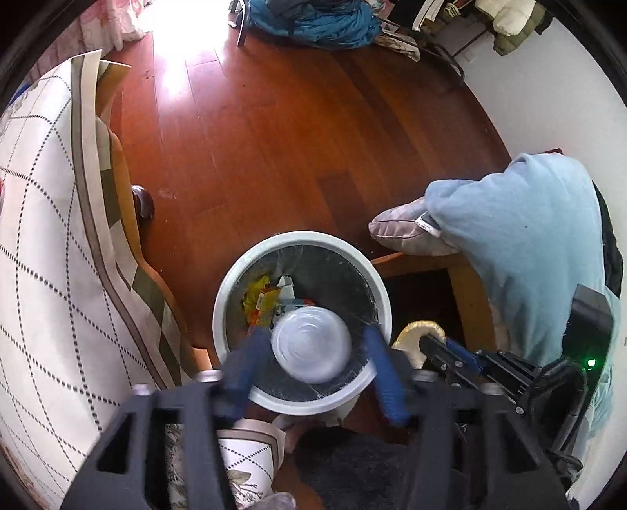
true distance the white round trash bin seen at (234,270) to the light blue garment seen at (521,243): 31.8 centimeters
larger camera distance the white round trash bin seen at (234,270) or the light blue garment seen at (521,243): the white round trash bin
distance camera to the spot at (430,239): 32.3 centimeters
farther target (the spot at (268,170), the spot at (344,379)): the spot at (268,170)
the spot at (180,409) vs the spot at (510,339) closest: the spot at (180,409)
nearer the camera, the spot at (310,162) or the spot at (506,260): the spot at (506,260)
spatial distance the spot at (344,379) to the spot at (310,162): 56.2 centimeters
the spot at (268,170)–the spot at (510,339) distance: 63.0 centimeters
